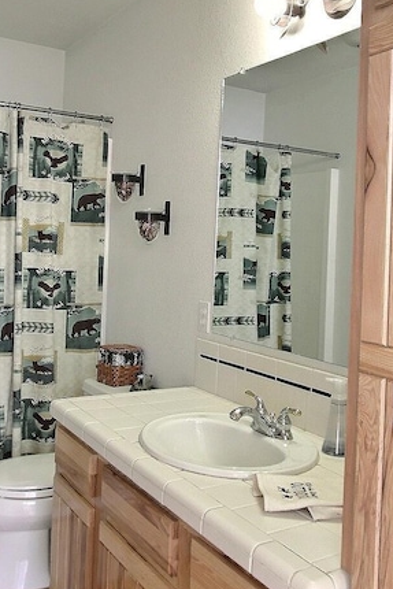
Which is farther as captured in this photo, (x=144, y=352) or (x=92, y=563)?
(x=144, y=352)

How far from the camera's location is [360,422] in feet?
3.44

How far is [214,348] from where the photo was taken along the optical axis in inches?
91.0

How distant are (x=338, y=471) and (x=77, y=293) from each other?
1.76 metres

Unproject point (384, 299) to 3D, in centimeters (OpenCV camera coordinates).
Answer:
(30, 0, 100)

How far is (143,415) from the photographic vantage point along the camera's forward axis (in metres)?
1.98

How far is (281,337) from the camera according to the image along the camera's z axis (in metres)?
2.03

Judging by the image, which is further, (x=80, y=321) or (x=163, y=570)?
(x=80, y=321)

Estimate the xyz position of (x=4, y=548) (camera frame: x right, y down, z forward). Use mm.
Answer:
(-748, 980, 2483)

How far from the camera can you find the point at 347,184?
173 centimetres

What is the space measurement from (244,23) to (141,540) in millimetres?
1704

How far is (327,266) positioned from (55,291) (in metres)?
1.55

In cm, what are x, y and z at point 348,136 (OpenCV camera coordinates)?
(43, -45, 173)

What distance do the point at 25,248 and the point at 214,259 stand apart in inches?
40.0

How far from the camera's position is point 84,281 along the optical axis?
9.94ft

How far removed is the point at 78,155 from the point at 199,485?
1.95 m

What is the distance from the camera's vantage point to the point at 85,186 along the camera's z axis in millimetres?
2979

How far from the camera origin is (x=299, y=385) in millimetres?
1940

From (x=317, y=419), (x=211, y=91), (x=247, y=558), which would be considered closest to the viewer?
(x=247, y=558)

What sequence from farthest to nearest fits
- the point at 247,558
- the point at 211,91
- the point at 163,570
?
the point at 211,91 → the point at 163,570 → the point at 247,558

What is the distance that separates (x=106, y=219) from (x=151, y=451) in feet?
5.54

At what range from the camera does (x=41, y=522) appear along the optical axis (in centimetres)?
242
